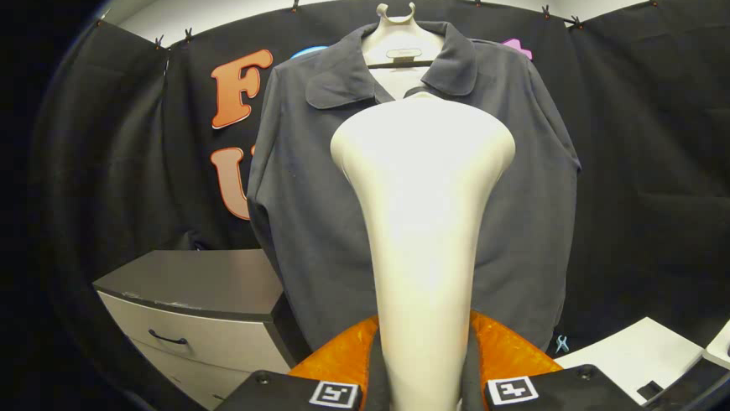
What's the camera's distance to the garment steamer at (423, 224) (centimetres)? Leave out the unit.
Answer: 9.8
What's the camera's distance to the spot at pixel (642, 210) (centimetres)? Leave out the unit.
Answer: 65.1
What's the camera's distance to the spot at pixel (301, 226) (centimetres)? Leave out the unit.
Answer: 33.1
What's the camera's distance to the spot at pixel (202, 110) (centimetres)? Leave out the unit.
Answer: 90.2
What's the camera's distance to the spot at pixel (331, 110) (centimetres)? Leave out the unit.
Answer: 31.8
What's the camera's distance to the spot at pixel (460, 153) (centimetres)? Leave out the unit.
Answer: 9.9
